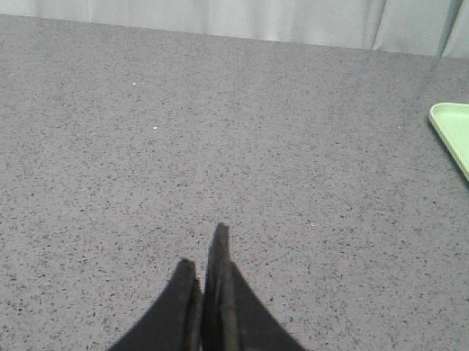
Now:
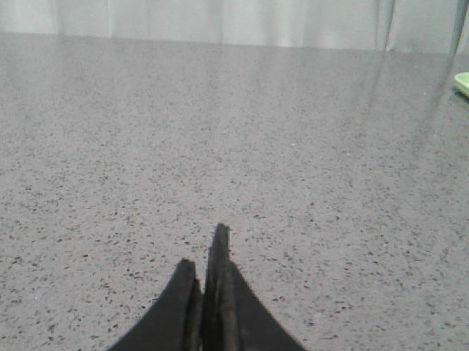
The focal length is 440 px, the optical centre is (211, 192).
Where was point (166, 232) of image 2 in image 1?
hidden
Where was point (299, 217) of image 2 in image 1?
hidden
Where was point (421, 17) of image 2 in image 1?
[411, 18]
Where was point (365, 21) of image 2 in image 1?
[354, 19]
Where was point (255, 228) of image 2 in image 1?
hidden
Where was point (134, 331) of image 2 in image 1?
on the gripper
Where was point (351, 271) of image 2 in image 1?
out of view
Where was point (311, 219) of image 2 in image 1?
hidden
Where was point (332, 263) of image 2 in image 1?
out of view
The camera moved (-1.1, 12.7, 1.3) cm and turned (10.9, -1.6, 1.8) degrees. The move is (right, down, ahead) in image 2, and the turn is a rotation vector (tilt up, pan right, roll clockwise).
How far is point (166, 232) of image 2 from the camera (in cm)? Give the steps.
Same point in image 1: hidden, so can't triangulate
Depth ~ 25.1 cm
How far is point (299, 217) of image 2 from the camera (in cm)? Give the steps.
Same point in image 1: hidden, so can't triangulate
Depth ~ 27.0 cm
